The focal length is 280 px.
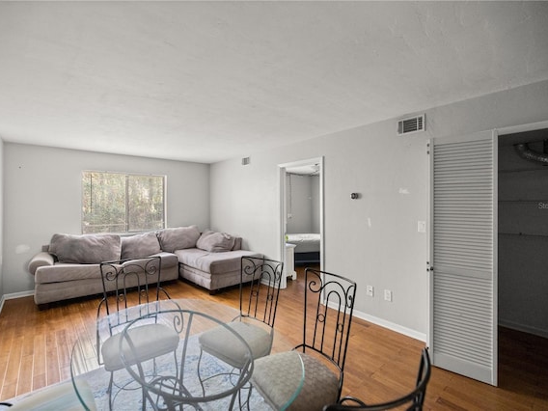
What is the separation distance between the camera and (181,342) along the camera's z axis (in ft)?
6.25

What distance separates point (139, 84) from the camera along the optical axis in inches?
87.1

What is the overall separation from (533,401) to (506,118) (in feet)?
7.18

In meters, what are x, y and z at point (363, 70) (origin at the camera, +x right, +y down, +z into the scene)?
(0.66, -1.00, 2.08)

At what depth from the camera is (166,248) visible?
17.6ft

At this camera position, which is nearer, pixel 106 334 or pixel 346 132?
pixel 106 334

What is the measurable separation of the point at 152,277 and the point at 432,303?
4.10 meters

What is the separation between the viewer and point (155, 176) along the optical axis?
573 cm

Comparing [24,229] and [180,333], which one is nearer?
[180,333]

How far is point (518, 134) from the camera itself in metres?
2.76

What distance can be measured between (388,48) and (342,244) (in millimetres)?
2422

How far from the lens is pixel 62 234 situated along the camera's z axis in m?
4.28

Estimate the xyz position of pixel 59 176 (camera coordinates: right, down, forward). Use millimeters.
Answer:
(-3605, -493, 4534)

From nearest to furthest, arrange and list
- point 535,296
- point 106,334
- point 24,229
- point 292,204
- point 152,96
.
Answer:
point 106,334 → point 152,96 → point 535,296 → point 24,229 → point 292,204

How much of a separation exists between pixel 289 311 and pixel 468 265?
2162mm

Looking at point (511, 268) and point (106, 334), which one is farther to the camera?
point (511, 268)

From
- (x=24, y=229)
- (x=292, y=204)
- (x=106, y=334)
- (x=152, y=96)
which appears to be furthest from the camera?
(x=292, y=204)

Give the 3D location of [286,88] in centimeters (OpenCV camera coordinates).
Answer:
(10, -100, 236)

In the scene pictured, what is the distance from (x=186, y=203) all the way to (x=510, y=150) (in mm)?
5504

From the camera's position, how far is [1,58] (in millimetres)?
1778

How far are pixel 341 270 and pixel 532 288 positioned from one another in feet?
6.53

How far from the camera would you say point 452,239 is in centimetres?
246

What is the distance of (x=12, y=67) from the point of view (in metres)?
1.89
